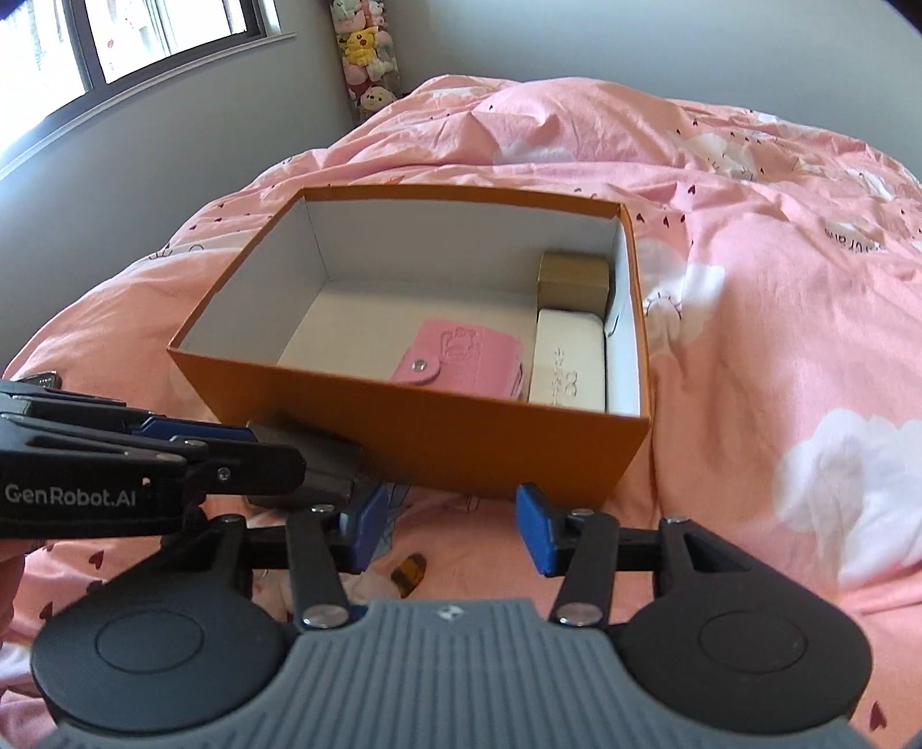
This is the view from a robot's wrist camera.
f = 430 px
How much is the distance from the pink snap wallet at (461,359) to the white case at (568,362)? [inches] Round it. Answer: 3 in
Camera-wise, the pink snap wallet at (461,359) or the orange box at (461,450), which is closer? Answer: the orange box
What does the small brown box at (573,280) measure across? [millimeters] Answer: 59 mm
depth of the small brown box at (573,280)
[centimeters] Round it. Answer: 33 cm
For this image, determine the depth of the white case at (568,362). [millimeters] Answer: 320 mm
